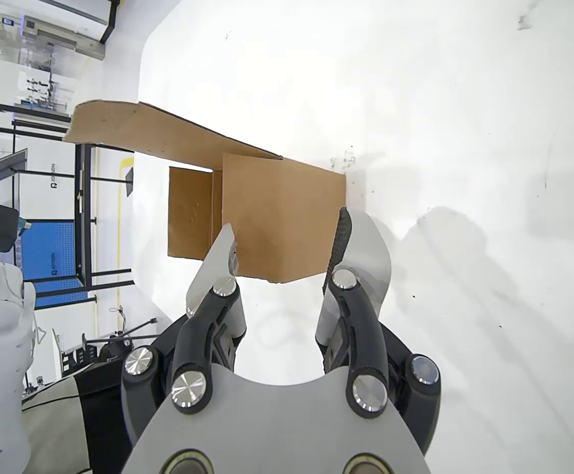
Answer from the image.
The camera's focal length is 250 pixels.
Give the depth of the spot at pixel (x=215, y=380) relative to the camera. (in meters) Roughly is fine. roughly 0.06 meters
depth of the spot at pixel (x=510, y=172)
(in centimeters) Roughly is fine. roughly 13 centimeters
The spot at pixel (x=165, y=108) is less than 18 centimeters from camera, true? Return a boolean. false
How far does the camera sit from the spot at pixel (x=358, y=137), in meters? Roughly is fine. roughly 0.19 meters
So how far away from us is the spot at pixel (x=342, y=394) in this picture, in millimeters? roughly 59 millimeters
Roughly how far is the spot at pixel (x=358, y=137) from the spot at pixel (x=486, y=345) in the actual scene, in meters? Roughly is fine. roughly 0.17 meters
